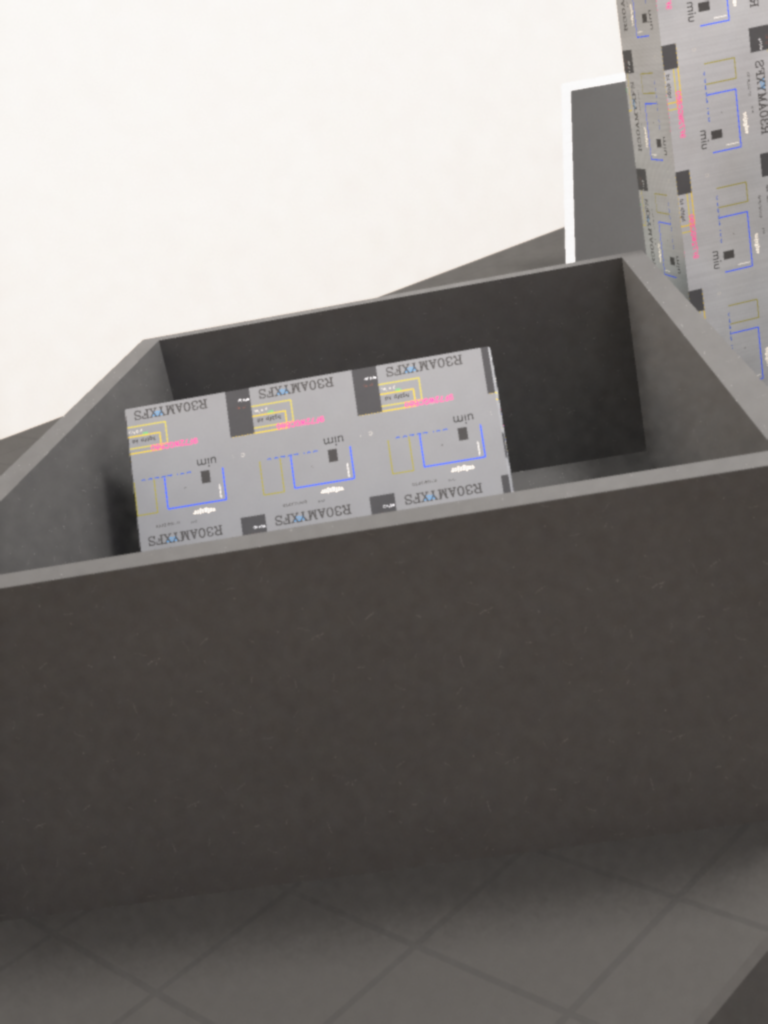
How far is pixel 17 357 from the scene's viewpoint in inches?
116.03

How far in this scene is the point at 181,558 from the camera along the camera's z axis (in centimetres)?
40.0

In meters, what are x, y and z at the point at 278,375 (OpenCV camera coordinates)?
(-0.063, -0.081, 0.777)

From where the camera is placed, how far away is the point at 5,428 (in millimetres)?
2944

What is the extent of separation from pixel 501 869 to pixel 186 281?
2.963 m

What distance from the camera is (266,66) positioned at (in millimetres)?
3363

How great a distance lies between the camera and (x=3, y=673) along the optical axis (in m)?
0.416

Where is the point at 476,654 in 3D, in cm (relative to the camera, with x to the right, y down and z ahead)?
(2.9, 4.4, 40.6)

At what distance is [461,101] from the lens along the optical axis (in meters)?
3.895

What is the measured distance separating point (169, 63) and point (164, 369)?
8.558 feet

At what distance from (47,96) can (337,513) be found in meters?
2.620

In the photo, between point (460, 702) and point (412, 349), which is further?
point (412, 349)

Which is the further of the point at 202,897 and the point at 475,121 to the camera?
the point at 475,121

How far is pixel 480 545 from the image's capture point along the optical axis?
1.290ft

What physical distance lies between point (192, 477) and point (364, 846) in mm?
236

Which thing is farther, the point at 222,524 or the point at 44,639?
the point at 222,524

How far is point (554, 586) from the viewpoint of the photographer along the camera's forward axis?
39.7 centimetres
